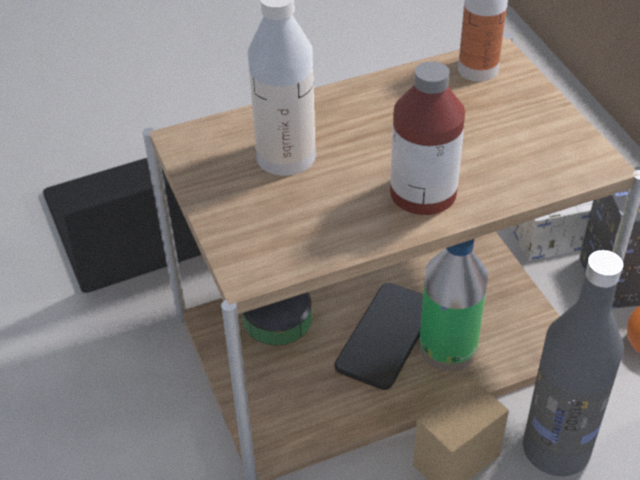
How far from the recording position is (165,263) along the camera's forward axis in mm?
1329

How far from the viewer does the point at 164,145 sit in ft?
3.42

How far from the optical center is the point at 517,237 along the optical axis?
1356 millimetres

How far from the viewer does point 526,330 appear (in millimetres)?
1231

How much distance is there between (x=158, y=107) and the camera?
158.0 cm

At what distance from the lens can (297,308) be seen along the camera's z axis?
1.22 meters

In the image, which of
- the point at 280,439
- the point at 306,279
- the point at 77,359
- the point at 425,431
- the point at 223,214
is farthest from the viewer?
the point at 77,359

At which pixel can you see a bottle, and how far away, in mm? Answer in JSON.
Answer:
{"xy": [282, 91], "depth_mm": 933}

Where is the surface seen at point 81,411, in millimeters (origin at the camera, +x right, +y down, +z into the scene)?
(-278, 200, 1179)

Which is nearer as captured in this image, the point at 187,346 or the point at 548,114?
the point at 548,114

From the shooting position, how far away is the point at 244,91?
5.263 ft

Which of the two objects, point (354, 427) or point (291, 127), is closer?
point (291, 127)

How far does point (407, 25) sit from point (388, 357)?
73.5cm

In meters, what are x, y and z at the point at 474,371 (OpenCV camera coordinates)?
(0.182, 0.155, 1.189)

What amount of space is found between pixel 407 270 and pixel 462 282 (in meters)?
0.22

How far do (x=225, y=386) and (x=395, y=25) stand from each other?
0.80 meters

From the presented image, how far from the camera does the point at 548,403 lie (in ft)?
3.39

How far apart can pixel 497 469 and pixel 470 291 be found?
200 mm
